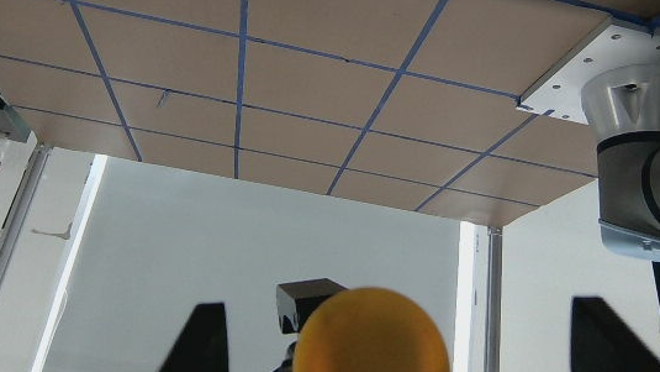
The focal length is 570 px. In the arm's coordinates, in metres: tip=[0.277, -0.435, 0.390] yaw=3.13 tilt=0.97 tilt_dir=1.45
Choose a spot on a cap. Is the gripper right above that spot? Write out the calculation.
Cap: at (373, 350)
Where the gripper would land: above the picture
Offset right in the picture: about -0.005 m
Offset up in the picture: about -0.017 m
Picture right, in the arm's axes = (cos(yaw), sin(yaw)) = (cos(3.13), sin(3.13)) = (-1.000, 0.012)
Picture up, in the arm's axes = (-sin(yaw), cos(yaw)) = (-0.012, -1.000)
Move = offset right * picture right + offset up * picture up = -0.005 * (-1.000, 0.012) + (-0.017) * (-0.012, -1.000) = (0.005, 0.017) m
New position = tip + move = (0.277, -0.435) + (0.005, 0.017) = (0.282, -0.418) m
Length of the move = sqrt(0.005^2 + 0.017^2) = 0.018 m
Lined up (within 0.02 m)? 0.018 < 0.02, so yes
